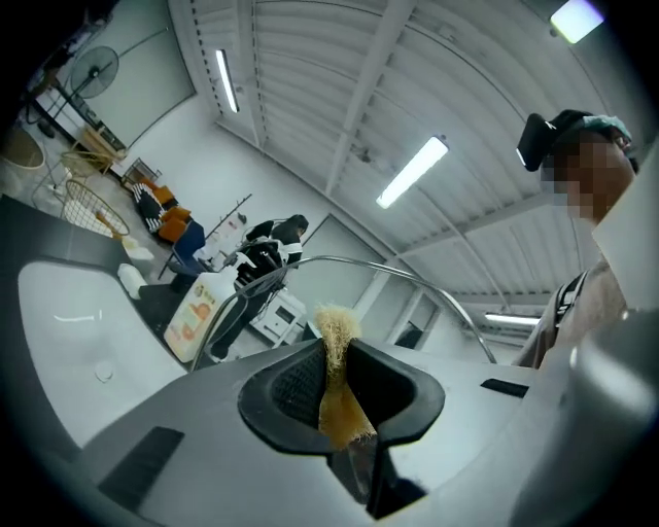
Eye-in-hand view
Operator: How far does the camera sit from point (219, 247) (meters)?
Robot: About 2.31 m.
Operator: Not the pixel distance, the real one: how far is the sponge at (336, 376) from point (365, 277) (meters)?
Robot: About 3.17 m apart.
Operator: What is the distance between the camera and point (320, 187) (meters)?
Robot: About 2.95 m from the camera.
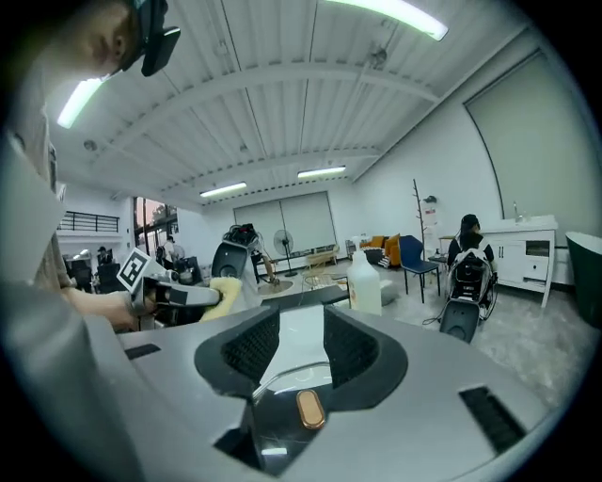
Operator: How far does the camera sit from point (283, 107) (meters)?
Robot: About 1.59 m.
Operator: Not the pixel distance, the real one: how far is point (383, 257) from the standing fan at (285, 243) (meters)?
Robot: About 2.80 m apart.
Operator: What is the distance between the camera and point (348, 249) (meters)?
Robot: About 4.59 m from the camera.
